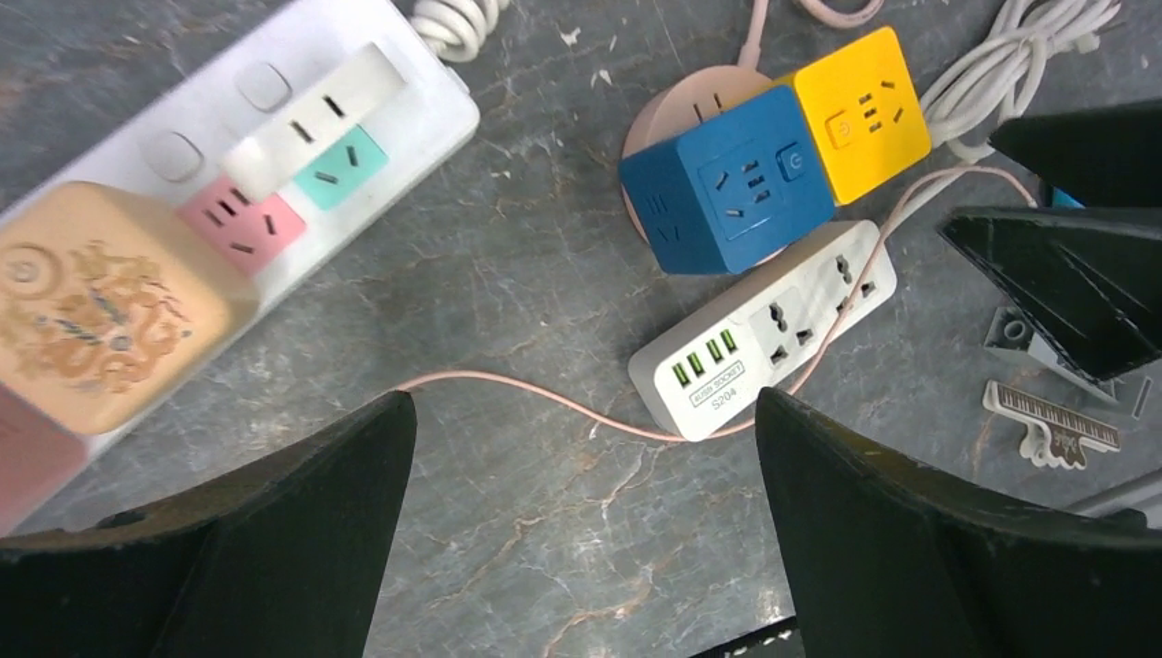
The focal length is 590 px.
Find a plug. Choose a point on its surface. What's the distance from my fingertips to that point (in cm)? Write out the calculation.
Where the fingertips would meet: at (582, 405), depth: about 14.9 cm
Plug: at (317, 119), depth: about 18.1 cm
Forward = object depth - fingertip depth = 18.1 - 14.9 = 3.2 cm
Right of the fingertips: about -8.2 cm
Down from the fingertips: about -8.3 cm
Straight-line distance = sqrt(forward^2 + right^2 + down^2) = sqrt(3.2^2 + (-8.2)^2 + (-8.3)^2) = 12.1 cm
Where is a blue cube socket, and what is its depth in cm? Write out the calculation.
Position in the image: (728, 191)
Opposite edges: (646, 233), (815, 152)
Apparent size = sqrt((815 - 646)^2 + (233 - 152)^2) = 187 px
True size: about 7.8 cm
Depth = focal length * true size / apparent size = 590 * 7.8 / 187 = 24.6 cm
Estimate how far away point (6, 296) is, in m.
0.156
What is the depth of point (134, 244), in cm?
16.5
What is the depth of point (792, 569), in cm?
12.3
